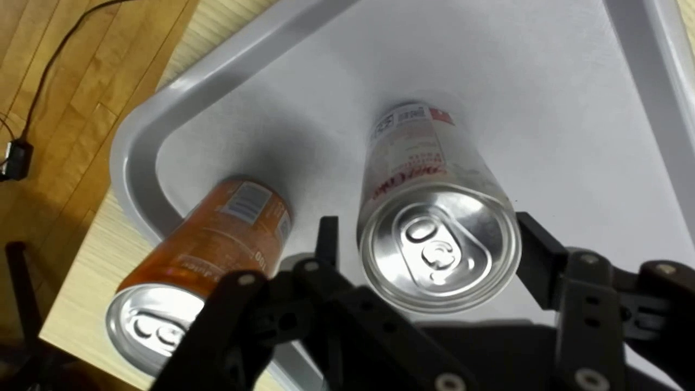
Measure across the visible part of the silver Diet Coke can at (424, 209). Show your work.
Actual span ≈ 5.2 cm
Edges: (356, 227), (502, 189)
Span in pixels = √((502 − 356)² + (227 − 189)²) = 151 px
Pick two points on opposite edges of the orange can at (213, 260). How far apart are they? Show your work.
Actual span ≈ 11.1 cm
Edges: (121, 354), (278, 195)
Span in pixels = √((278 − 121)² + (354 − 195)²) = 223 px
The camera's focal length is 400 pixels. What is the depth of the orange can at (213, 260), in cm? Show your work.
Distance from the camera = focal length × actual span ÷ span in pixels = 400 × 11.1 ÷ 223 = 19.9 cm
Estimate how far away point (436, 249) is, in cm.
13.8
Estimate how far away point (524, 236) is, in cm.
14.4
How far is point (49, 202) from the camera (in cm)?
115.3
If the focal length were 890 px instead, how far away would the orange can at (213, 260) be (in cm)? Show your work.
Distance from the camera = focal length × actual span ÷ span in pixels = 890 × 11.1 ÷ 223 = 44.3 cm
